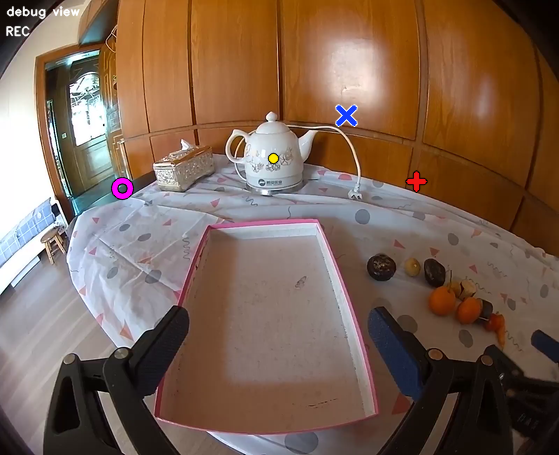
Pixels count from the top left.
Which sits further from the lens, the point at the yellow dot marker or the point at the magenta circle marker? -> point at the magenta circle marker
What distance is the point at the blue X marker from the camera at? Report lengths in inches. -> 18.5
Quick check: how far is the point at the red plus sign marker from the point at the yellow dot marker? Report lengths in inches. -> 15.1
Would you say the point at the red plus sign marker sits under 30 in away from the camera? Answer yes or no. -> yes
